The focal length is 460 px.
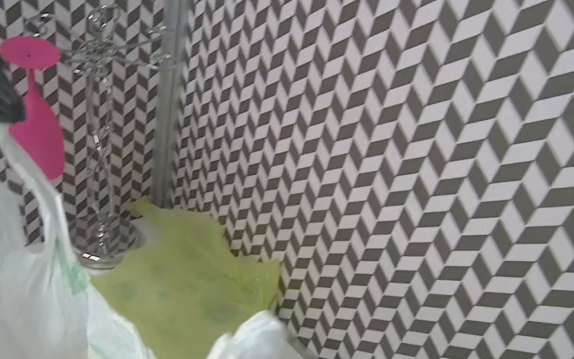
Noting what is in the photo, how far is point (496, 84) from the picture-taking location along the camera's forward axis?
503mm

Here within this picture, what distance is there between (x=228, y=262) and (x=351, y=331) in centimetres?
23.0

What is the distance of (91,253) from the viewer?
2.502ft

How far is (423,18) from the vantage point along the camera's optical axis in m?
0.54

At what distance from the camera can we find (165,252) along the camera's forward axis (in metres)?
0.80

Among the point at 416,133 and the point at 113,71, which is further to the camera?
the point at 113,71

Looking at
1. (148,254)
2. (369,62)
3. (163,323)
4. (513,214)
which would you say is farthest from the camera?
(148,254)

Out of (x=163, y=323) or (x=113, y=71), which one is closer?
(x=163, y=323)

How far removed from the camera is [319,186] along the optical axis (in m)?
0.65

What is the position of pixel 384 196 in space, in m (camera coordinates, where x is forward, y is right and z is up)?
(0.587, 0.108, -0.024)

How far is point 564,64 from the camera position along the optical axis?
1.537ft

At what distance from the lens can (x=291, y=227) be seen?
0.69 meters

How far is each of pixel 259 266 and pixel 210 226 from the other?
0.435 ft

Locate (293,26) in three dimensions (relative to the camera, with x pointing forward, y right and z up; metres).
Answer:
(0.658, -0.001, 0.176)

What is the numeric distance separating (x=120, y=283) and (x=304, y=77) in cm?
41.5

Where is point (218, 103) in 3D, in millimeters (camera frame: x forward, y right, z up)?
(782, -115, 112)

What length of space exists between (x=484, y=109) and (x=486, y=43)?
0.175 ft

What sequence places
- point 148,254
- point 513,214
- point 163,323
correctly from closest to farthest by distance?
point 513,214 < point 163,323 < point 148,254

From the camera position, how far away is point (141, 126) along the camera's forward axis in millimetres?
883

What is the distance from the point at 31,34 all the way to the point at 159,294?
0.42 metres

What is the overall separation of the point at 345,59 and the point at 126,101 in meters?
0.42

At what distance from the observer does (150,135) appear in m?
0.91
